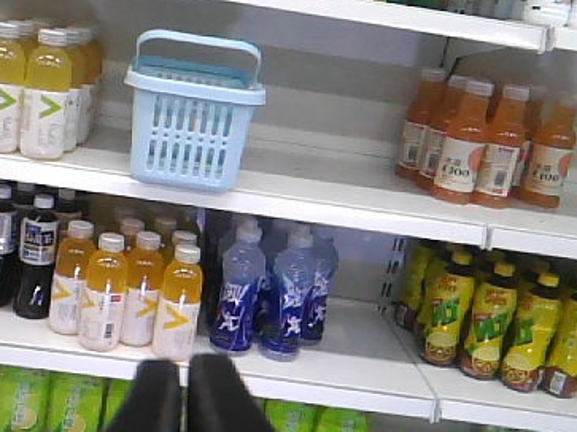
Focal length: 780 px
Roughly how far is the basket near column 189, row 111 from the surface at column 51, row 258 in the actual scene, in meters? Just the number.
0.328
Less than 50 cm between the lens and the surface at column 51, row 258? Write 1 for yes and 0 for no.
0
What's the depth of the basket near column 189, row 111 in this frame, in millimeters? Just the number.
951
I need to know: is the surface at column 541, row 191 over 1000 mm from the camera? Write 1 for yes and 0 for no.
1
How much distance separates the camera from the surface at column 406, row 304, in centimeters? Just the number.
156.0
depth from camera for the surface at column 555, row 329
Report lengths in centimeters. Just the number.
138.4
